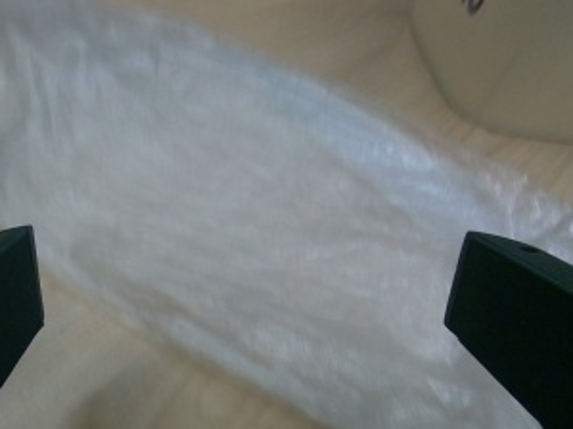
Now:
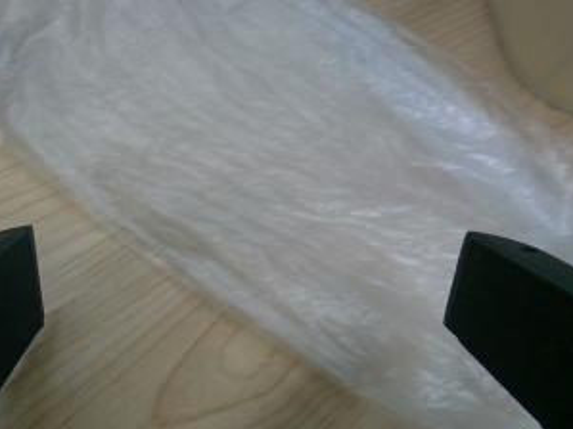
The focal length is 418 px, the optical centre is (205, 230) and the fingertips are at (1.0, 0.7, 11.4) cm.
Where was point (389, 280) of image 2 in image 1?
[348, 315]
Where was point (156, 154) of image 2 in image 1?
[125, 230]
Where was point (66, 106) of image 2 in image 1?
[43, 199]
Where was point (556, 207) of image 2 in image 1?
[501, 224]
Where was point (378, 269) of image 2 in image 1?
[337, 305]
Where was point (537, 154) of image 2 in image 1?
[475, 178]
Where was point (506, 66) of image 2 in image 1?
[445, 101]
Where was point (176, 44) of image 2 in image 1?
[137, 132]
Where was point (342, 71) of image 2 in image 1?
[288, 132]
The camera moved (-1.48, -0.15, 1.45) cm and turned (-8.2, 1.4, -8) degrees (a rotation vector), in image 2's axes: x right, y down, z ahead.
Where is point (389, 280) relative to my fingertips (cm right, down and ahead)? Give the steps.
Same point in image 1: (348, 315)
Lens distortion: small
Corrected for the turn = (348, 315) rotated by (8.2, -1.4, 8) degrees = (325, 272)
Shift in x = 325 - 389 = -64 px
Pixels from centre = 325 - 205 = 120 px
Depth = (focal length * move right - pixels from centre * move ahead) / shift = (418 * (-1.48) - 120 * 1.45) / (-64) = (-618.64 - 174) / (-64) = -792.64 / (-64) = 12.4 cm
Right of the camera = (x - centre x) * depth / focal length = (389 - 205) * 12.4 / 418 = 5.5 cm
Down from the camera = (y - centre y) * depth / focal length = (280 - 230) * 12.4 / 418 = 1.5 cm
Offset = (right, down, depth) - fingertips = (5.5, 1.5, 12.4) - (1.0, 0.7, 11.4) = (4.5, 0.8, 1.0) cm
Is that point where the fingertips would close? maybe
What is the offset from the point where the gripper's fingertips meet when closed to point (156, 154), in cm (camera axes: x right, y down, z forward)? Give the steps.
Same point in image 1: (125, 230)
Lens distortion: small
Corrected for the turn = (125, 230) rotated by (8.2, -1.4, 8) degrees = (118, 158)
Shift in x = 118 - 156 = -38 px
Pixels from centre = 118 - 205 = -87 px
Depth = (focal length * move right - pixels from centre * move ahead) / shift = (418 * (-1.48) - (-87) * 1.45) / (-38) = (-618.64 - (-126.15)) / (-38) = -492.49 / (-38) = 13.0 cm
Right of the camera = (x - centre x) * depth / focal length = (156 - 205) * 13.0 / 418 = -1.5 cm
Down from the camera = (y - centre y) * depth / focal length = (154 - 230) * 13.0 / 418 = -2.4 cm
Offset = (right, down, depth) - fingertips = (-1.5, -2.4, 13.0) - (1.0, 0.7, 11.4) = (-2.5, -3.1, 1.6) cm
Is that point where the fingertips would close? no
